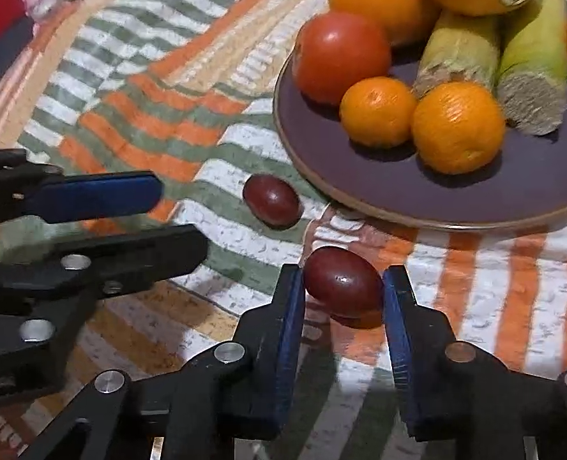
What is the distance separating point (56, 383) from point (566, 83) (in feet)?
0.65

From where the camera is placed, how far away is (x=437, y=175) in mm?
153

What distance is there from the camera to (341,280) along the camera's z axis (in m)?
0.12

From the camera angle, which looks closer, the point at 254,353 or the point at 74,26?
the point at 254,353

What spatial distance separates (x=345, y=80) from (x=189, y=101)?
11.8cm

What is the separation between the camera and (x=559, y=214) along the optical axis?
0.11 m

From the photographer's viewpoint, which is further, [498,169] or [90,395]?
[498,169]

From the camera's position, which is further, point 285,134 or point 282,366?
point 285,134

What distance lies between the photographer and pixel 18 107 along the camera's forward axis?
0.981ft

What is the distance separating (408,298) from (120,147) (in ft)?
0.67

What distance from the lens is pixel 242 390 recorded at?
76 millimetres

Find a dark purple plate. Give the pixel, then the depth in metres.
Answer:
(543, 188), 0.125 metres

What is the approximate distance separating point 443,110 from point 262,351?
106 mm

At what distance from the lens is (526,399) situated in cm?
6.1

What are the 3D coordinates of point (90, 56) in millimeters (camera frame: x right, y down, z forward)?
(-176, -145, 295)

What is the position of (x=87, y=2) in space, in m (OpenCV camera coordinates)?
(-0.207, -0.216, 0.313)

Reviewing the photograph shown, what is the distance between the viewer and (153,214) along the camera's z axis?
7.64 inches

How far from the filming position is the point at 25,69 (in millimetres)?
308
